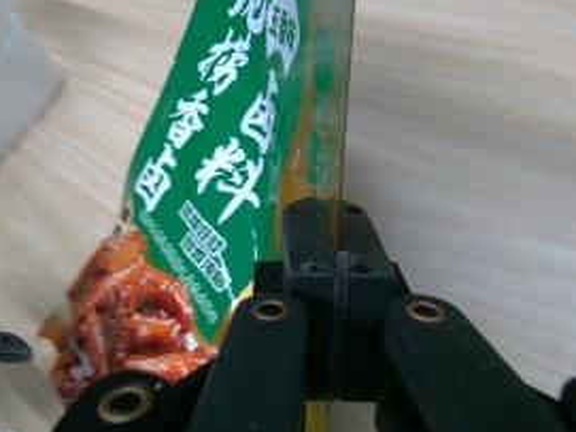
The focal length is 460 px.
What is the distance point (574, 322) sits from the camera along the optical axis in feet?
0.548

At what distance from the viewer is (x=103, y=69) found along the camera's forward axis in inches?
12.38

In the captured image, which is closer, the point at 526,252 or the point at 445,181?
the point at 526,252

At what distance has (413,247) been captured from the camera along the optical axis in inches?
7.71

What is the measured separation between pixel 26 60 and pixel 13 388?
0.643 ft

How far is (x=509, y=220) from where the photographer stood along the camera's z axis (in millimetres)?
189

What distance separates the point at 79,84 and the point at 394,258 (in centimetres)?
25.1

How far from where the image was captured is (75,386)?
8.24 inches

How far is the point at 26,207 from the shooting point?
0.279 meters

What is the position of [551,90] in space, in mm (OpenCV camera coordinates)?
(117, -56, 207)

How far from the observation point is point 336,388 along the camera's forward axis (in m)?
0.084

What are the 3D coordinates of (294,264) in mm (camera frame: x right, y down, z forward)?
(1, 9, 82)

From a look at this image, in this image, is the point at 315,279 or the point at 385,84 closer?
the point at 315,279

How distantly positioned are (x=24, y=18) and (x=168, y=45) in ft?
0.569

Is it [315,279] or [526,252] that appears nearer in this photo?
[315,279]

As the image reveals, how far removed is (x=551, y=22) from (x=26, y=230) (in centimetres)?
30.4

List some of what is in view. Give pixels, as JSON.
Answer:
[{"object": "pouch", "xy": [228, 158]}]

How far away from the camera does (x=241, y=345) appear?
64mm
